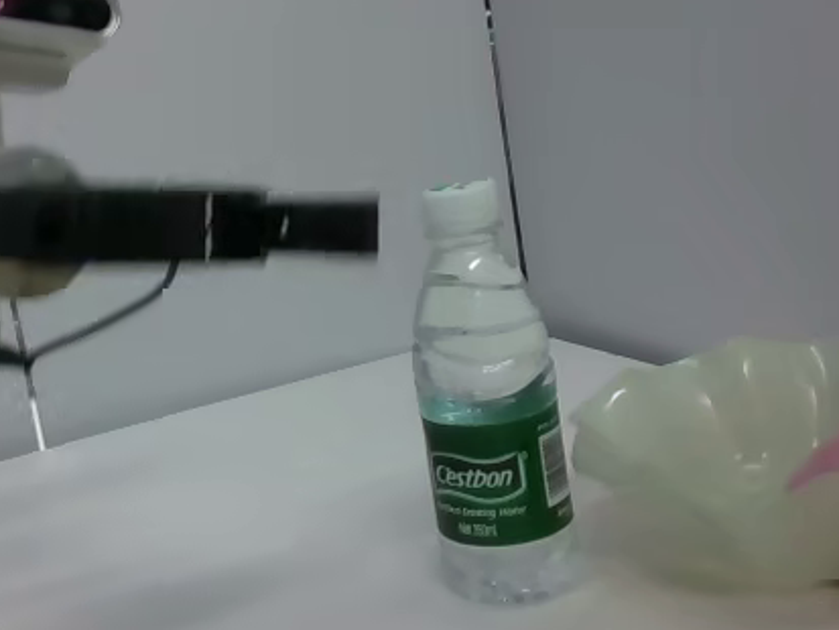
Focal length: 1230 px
Along its longest axis, the bottle near (x=484, y=368) measures 178 millimeters.
The bottle near (x=484, y=368) sits 508 millimeters from the camera.
The physical width of the bottle near (x=484, y=368) comes out to 57 millimeters.
